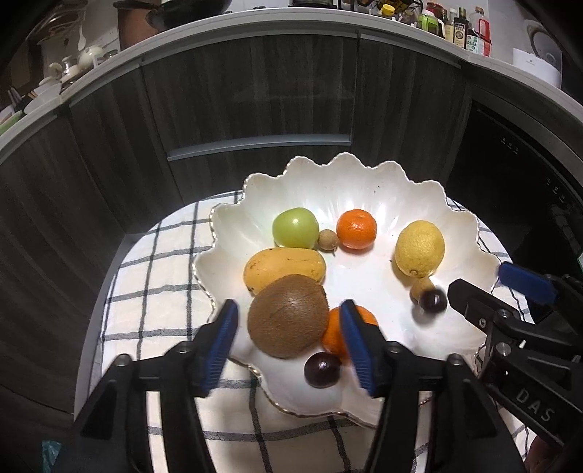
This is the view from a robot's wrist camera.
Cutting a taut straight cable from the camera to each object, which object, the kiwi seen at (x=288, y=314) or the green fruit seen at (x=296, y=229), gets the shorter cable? the kiwi
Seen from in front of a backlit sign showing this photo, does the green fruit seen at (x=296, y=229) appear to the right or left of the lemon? left
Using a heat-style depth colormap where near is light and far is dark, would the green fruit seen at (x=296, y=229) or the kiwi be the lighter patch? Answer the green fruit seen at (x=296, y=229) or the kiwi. the kiwi
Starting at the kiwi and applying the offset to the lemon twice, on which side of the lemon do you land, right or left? right
